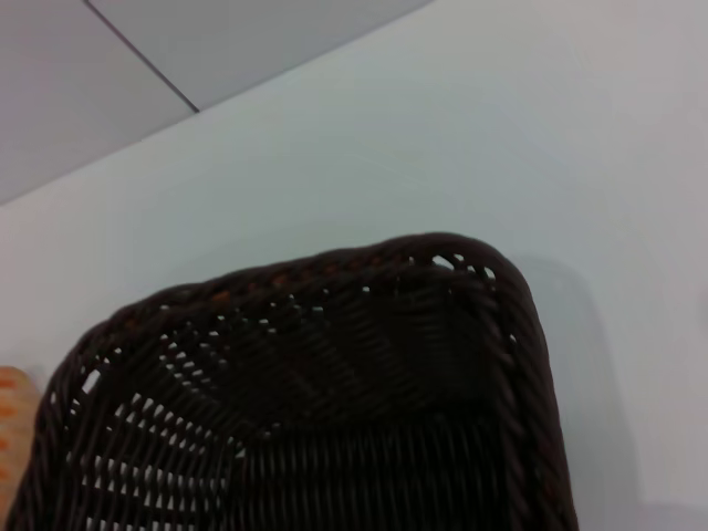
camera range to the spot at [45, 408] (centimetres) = 26.5
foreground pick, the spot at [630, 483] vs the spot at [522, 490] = spot at [522, 490]
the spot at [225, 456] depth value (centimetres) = 31.2
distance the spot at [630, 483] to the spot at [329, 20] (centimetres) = 30.4
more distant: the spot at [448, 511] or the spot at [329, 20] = spot at [329, 20]
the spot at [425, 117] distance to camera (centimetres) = 37.0
